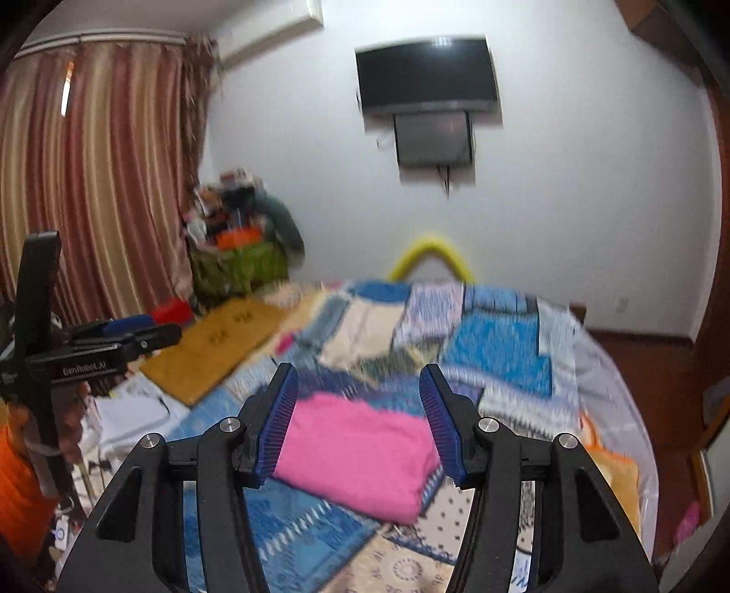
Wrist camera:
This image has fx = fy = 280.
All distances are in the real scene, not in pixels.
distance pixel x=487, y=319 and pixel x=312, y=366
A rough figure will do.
468 mm

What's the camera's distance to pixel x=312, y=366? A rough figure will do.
672 mm

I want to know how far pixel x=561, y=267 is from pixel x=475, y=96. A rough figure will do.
1031 mm

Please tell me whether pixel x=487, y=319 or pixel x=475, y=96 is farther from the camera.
pixel x=475, y=96

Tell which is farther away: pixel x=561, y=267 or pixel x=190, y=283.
pixel x=190, y=283

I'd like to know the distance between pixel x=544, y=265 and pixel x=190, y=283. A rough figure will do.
2231 mm

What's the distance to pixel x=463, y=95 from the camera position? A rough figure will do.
1046 mm

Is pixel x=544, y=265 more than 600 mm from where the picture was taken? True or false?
true

